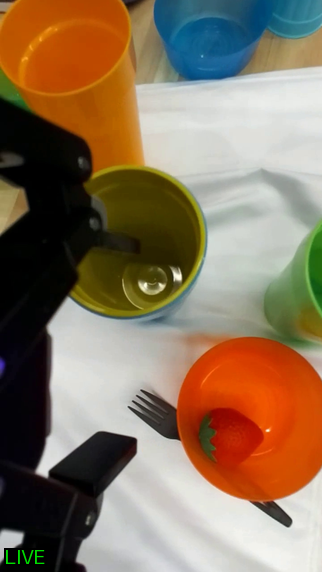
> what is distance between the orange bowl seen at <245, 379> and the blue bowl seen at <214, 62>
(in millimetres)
around 313 millimetres
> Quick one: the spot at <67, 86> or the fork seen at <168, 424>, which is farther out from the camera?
the fork seen at <168, 424>
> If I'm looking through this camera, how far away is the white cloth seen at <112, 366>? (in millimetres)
around 313 millimetres
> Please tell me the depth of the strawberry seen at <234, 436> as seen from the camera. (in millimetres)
around 253 millimetres
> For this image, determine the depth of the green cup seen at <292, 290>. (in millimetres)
around 197 millimetres
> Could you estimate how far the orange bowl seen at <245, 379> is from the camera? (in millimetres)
around 298 millimetres
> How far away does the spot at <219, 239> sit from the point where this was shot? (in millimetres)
around 327 millimetres
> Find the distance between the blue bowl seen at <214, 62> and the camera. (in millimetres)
around 332 millimetres
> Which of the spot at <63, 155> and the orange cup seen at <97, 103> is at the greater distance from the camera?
the orange cup seen at <97, 103>
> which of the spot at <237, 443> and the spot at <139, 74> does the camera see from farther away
the spot at <139, 74>
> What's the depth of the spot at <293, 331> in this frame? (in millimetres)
around 263 millimetres
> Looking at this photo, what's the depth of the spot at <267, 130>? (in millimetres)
around 343 millimetres
